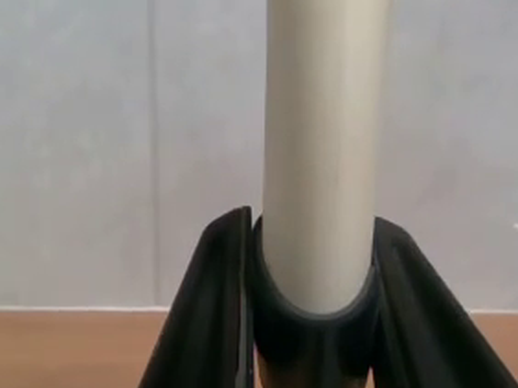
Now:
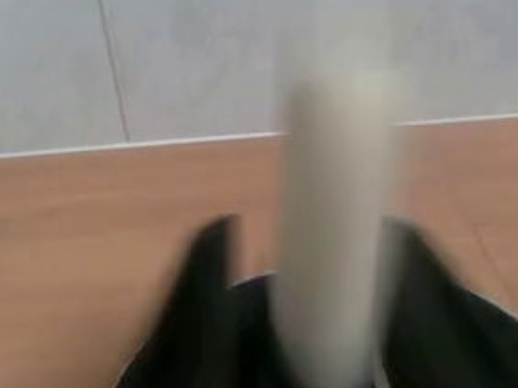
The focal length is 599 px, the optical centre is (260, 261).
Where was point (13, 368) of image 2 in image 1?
out of view
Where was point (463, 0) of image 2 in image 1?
[452, 221]
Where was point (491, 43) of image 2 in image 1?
[473, 254]
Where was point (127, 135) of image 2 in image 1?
[157, 299]
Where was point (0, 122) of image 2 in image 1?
[50, 279]
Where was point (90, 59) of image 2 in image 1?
[138, 238]
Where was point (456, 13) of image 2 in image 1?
[446, 230]
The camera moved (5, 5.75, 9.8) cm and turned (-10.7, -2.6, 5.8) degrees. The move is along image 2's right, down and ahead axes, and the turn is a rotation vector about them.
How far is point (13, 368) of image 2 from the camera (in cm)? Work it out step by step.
Same point in image 1: out of view, so can't triangulate
Depth by eye ≈ 41.2 cm
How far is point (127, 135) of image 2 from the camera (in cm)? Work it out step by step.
Same point in image 1: (157, 299)
Lens distortion: small
With the camera's turn undone = (157, 299) rotated by (10.7, 2.6, -5.8) degrees = (183, 196)
Parallax in y = 196 - 135 = 61 px
Pixels from centre = 196 - 261 = -65 px
Depth = (focal length · move down - pixels from centre · move ahead) / parallax = (599 · 5.75 - (-65) · 9.8) / 61 = (3444.25 - (-637)) / 61 = 4081.25 / 61 = 66.9 cm
